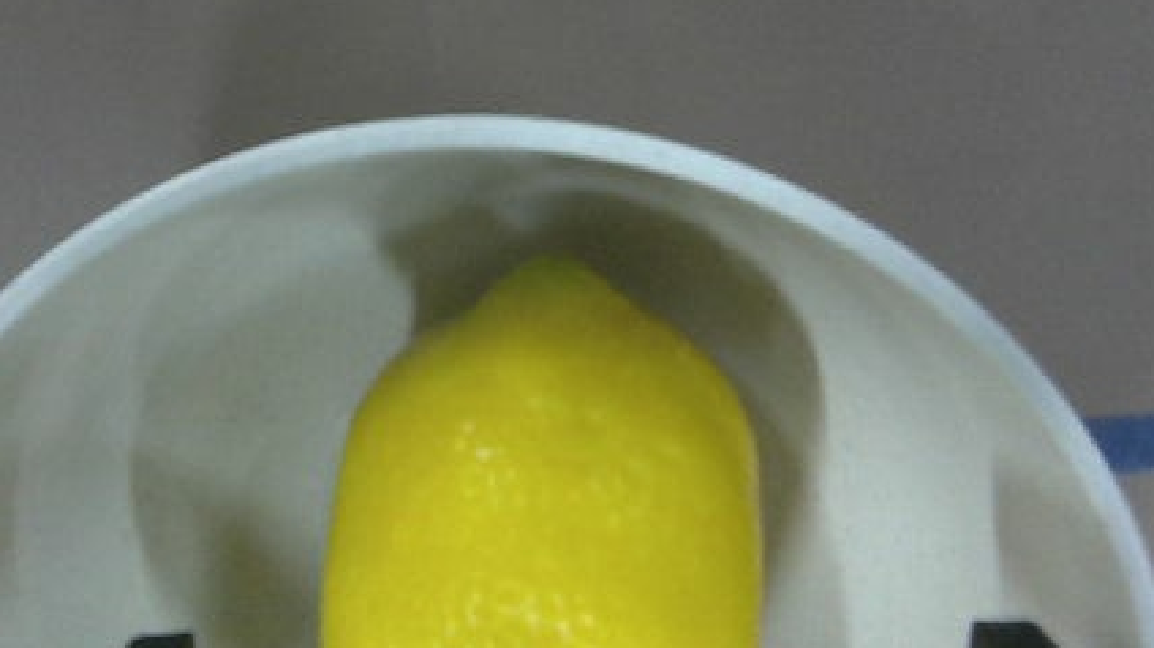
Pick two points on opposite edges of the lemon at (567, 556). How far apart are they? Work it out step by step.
Real span ≈ 5.9 cm
Endpoints: (325, 556), (763, 556)
Apparent span = 763 - 325 = 438 px
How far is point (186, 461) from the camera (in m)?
0.198
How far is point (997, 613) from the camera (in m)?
0.193
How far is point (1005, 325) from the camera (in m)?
0.196
